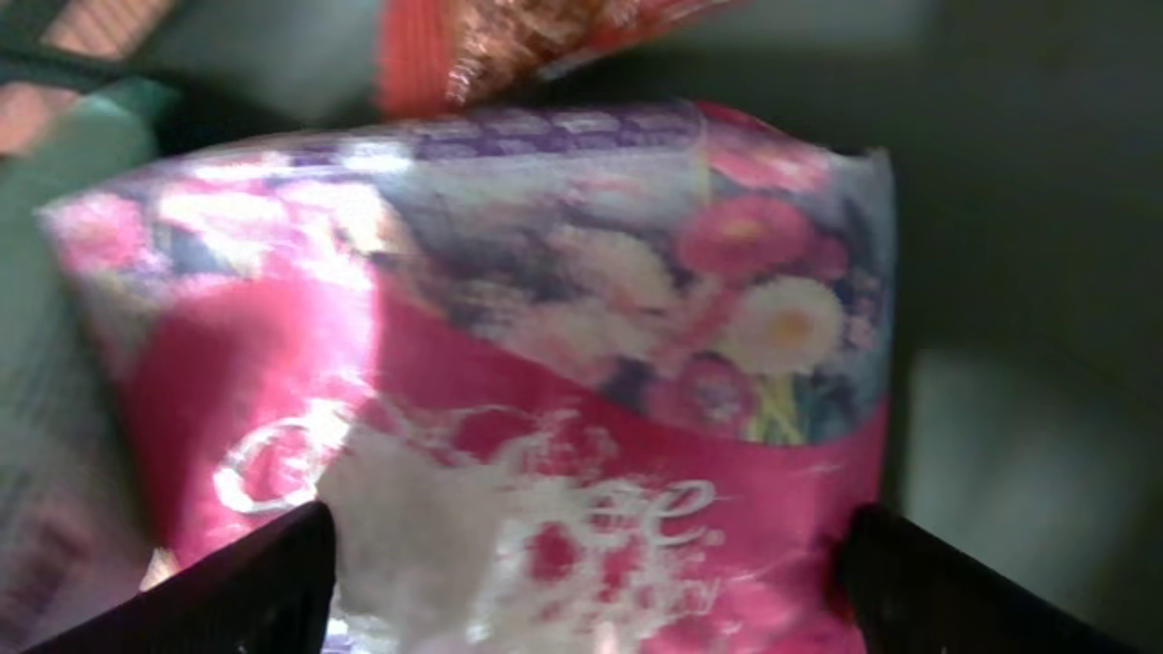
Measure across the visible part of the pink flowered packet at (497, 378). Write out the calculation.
True size ≈ 12.6 cm
Opposite edges: (111, 378), (885, 378)
Size in the image = 885 − 111 = 774 px
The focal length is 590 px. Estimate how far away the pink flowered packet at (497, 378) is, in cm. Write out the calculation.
Depth = focal length × true size / size in the image = 590 × 12.6 / 774 = 9.6 cm
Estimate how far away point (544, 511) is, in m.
0.090
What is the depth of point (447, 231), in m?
0.081
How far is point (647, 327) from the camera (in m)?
0.083
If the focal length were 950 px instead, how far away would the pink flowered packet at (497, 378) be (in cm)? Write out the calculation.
Depth = focal length × true size / size in the image = 950 × 12.6 / 774 = 15.5 cm
